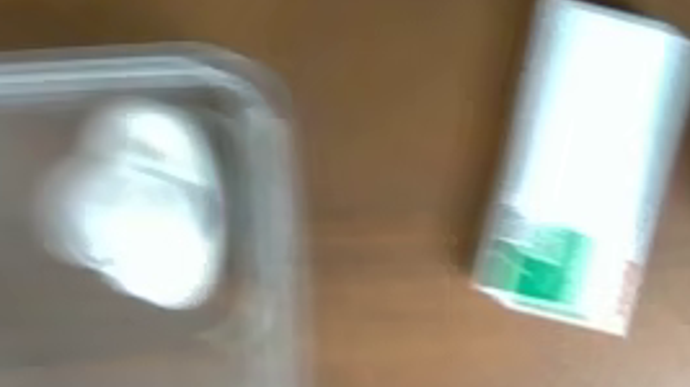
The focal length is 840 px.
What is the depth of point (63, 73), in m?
0.253
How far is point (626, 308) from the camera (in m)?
0.359
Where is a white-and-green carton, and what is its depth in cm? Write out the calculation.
Position in the image: (608, 83)
Opposite edges: (548, 317), (624, 14)
Apparent size = √((624 − 548)² + (317 − 14)²) = 312 px
Real size ≈ 12.3 cm
Depth = focal length × real size ÷ apparent size = 840 × 12.3 ÷ 312 = 33.1 cm
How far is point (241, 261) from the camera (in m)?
0.355
